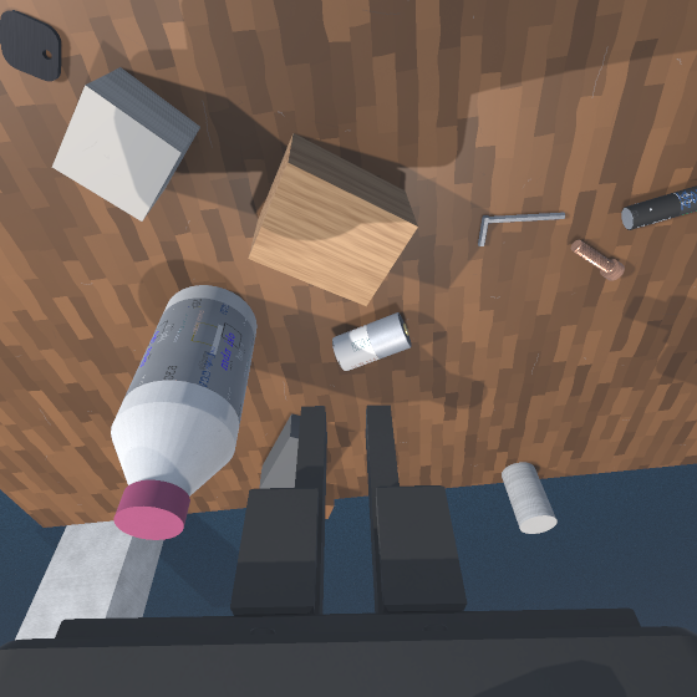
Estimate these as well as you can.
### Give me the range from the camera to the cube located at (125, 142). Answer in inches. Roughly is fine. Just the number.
8

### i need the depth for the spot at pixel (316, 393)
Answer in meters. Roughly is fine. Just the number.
0.37

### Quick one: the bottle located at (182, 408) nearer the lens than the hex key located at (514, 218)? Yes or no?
Yes

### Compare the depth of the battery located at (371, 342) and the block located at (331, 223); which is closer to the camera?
block

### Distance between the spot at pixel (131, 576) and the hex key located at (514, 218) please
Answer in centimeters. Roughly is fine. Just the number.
147

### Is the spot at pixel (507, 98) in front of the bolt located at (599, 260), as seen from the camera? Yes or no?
Yes

